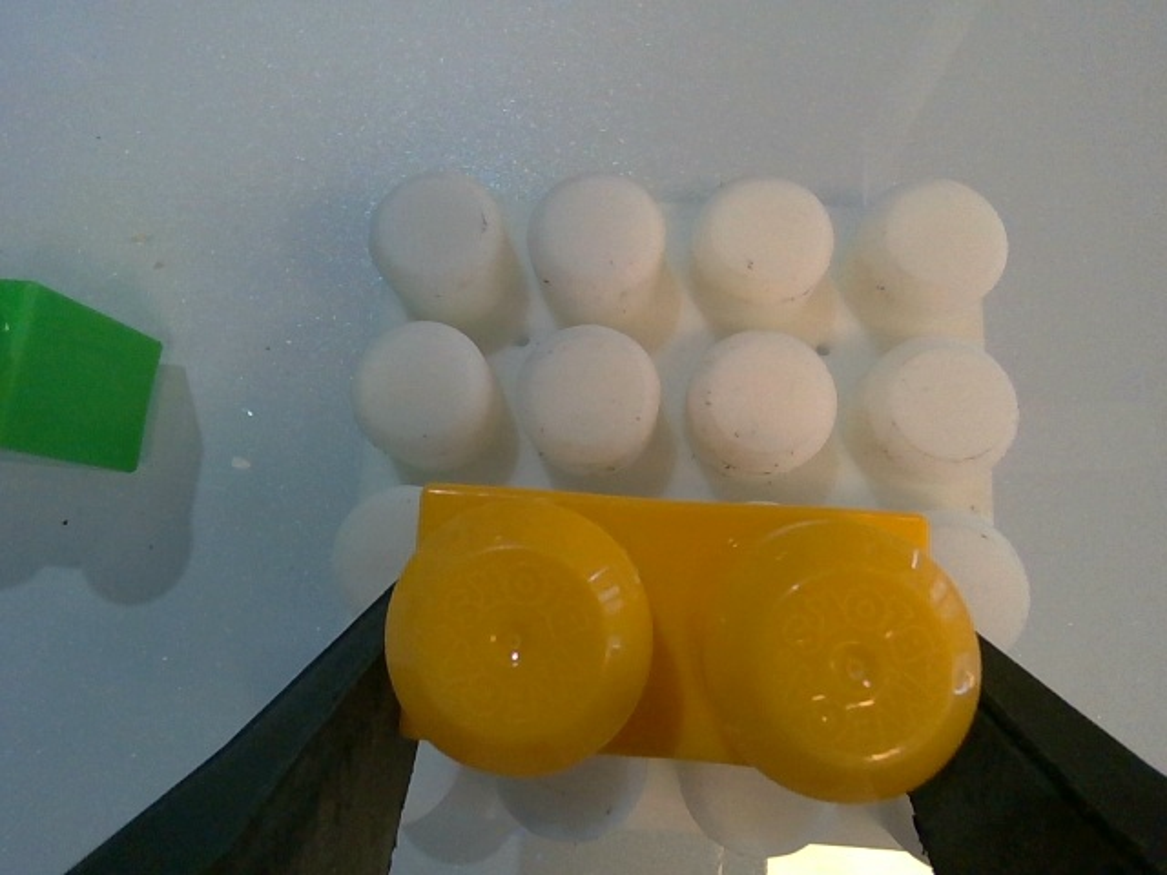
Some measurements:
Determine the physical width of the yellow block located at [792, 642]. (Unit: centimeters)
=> My estimate is 2.8 centimeters.
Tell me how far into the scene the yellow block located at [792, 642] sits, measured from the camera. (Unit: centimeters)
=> 6.7 centimeters or so.
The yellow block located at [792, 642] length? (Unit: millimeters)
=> close to 57 millimeters
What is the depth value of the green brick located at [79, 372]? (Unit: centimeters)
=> Estimated at 14.0 centimeters.
